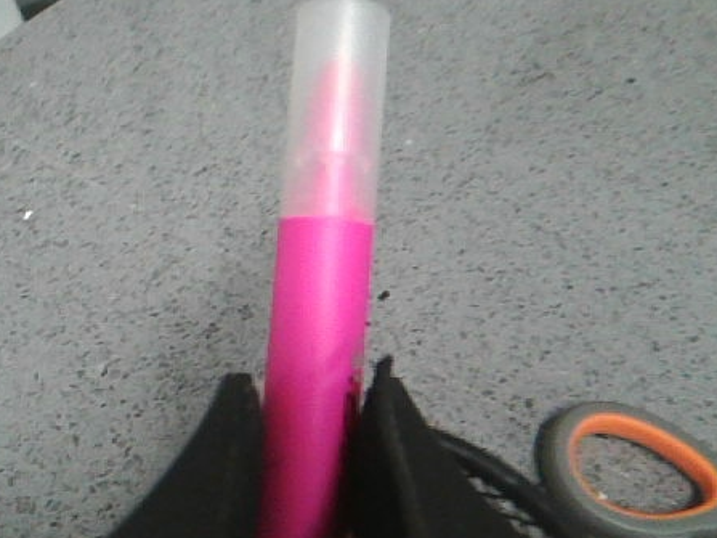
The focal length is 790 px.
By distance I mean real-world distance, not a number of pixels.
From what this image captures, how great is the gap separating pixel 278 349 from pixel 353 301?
13 mm

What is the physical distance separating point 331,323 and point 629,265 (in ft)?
0.683

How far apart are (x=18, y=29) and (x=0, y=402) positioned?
0.198m

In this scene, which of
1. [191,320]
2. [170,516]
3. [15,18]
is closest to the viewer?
[170,516]

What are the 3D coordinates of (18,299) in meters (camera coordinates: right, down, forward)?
(-0.117, 0.011, 0.270)

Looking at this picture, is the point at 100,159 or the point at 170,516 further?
the point at 100,159

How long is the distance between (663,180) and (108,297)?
0.718 ft

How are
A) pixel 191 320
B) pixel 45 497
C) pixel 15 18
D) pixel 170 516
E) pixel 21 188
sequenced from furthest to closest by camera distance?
pixel 15 18, pixel 21 188, pixel 191 320, pixel 45 497, pixel 170 516

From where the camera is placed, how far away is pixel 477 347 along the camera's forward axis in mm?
270

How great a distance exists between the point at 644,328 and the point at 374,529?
8.19 inches

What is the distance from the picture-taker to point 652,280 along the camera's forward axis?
292mm

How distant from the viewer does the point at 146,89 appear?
1.113ft

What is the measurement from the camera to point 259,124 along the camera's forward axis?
0.330m

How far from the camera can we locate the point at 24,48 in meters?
0.351

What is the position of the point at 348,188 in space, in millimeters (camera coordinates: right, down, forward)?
(-1, -12, 118)

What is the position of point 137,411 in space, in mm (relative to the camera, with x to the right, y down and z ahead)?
(-69, 44, 248)

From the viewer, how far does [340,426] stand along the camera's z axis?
11.2cm

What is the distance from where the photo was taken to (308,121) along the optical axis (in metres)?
0.120

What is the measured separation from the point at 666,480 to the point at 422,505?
7.47 inches

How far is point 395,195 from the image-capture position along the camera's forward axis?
310mm

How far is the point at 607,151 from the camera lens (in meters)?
0.331

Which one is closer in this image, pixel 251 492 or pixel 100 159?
pixel 251 492

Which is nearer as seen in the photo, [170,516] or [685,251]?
[170,516]
